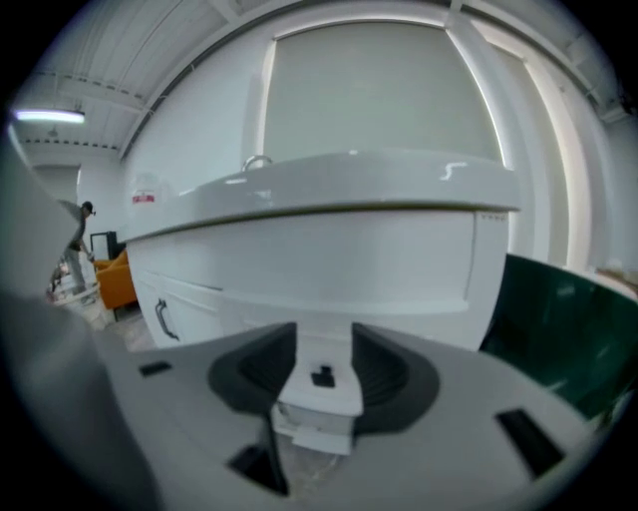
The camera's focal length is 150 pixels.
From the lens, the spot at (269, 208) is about 140 mm away.
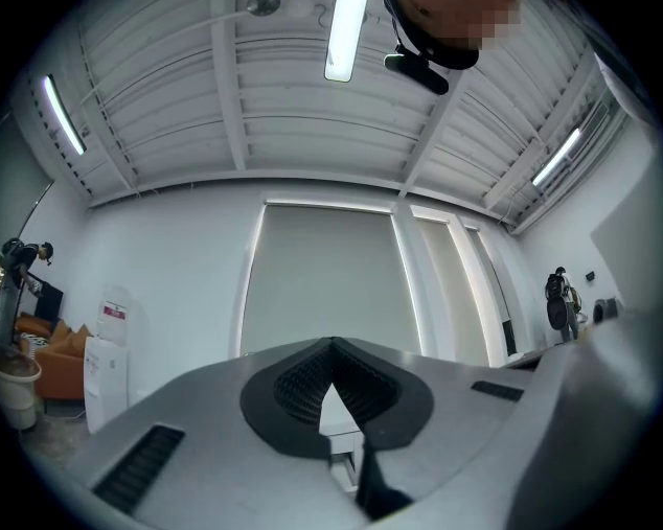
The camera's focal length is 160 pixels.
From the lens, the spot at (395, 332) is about 1243 mm away.
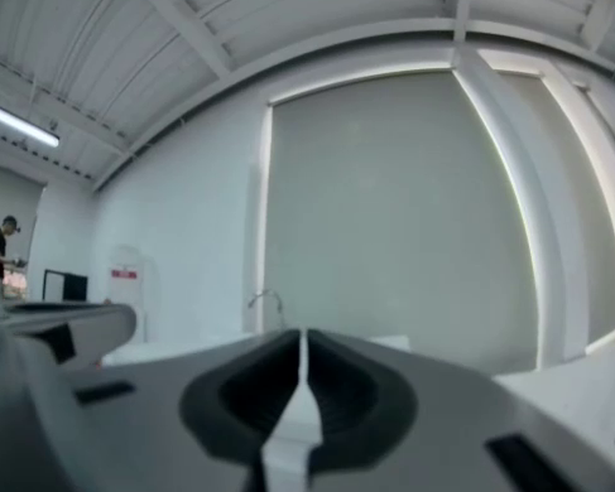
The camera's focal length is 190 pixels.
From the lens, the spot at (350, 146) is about 1082 mm away.
